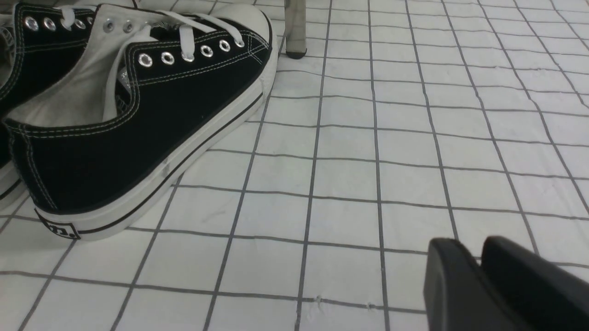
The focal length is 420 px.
- Depth to point (95, 95), please. Report lengths in millimetres.
- It's about 287 millimeters away.
- How far is point (98, 114) from where the picture was taken (millimetres)?
- About 288 millimeters.
- How far back is point (378, 19) relative to point (479, 189), as seen by the camera (millimetres)?
- It's 200 millimeters deeper.
